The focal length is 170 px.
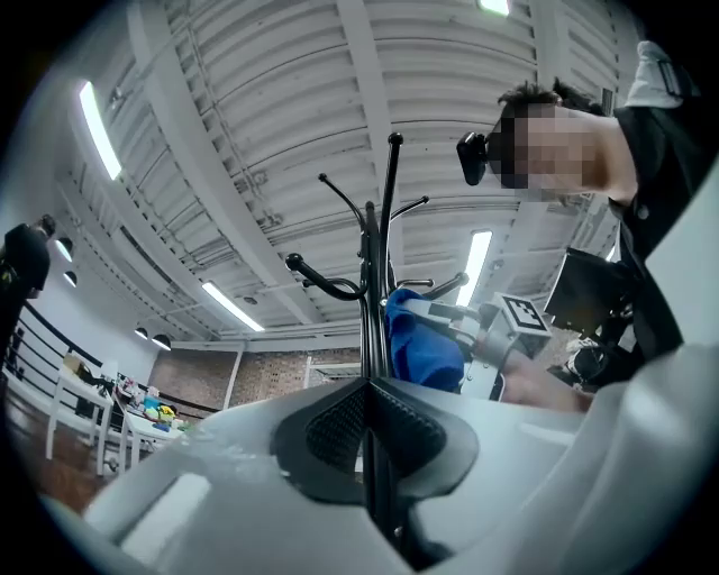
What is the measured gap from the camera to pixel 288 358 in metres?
3.119

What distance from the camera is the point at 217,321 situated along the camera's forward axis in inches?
123.72

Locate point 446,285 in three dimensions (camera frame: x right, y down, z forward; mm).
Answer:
(113, -11, 226)

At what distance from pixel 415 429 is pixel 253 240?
2.233 meters

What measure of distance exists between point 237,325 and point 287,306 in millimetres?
1866

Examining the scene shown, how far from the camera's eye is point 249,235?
65.39 inches

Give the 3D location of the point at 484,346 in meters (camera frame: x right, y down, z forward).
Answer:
(0.124, 0.056, 0.153)

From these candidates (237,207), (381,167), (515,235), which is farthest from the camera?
(515,235)

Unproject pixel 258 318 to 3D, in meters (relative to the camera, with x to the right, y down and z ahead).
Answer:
(-2.302, 0.532, 3.254)

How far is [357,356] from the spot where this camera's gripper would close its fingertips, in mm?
3006

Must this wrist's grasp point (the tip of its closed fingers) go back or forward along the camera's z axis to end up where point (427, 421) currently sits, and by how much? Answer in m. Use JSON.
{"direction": "back", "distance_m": 0.054}

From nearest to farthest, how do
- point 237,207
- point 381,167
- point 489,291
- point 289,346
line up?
point 381,167 < point 237,207 < point 489,291 < point 289,346

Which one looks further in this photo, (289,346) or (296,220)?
(289,346)

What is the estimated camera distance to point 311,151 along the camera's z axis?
4.097 feet

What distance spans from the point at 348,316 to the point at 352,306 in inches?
13.67

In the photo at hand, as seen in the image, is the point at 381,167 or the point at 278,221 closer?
the point at 381,167

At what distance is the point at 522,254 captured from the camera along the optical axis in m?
1.808

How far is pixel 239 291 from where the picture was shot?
269.0 centimetres

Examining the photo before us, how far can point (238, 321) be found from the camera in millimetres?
3127

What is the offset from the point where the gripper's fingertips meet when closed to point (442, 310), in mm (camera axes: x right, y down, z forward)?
(82, -33, 81)

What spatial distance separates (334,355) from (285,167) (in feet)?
9.570

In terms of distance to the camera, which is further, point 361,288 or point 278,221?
point 278,221

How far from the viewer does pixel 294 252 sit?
2.150 metres

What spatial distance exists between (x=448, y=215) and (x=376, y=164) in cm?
102.6

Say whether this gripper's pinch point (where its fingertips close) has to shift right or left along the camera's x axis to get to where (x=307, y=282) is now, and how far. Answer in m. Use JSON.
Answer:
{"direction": "left", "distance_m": 0.158}

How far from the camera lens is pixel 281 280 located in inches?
86.34

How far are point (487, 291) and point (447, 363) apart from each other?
3.187 meters
